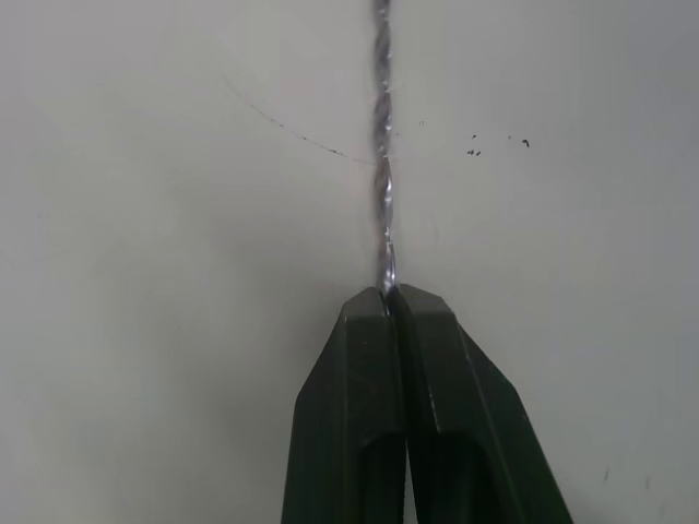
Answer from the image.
Q1. Guess how far point (286, 150) is from the lens.
A1. 10.5 centimetres from the camera.

Q2. I'd like to know the distance between point (271, 288) and point (239, 294).
A2. Estimated: 0.8 centimetres.

Q3. What's the distance from my viewpoint to point (367, 341)?
A3. Estimated at 6.8 centimetres.

Q4. What distance separates point (647, 503) from the camera?
A4. 8.2 centimetres or so.

Q5. depth from camera for point (235, 212)
A5. Somewhere near 10.4 centimetres.

Q6. how far away is point (239, 294) from the camera in this shot
A6. It's 10.1 centimetres away.

Q7. what is distance of point (470, 306) to the camera
A7. It's 9.7 centimetres away.

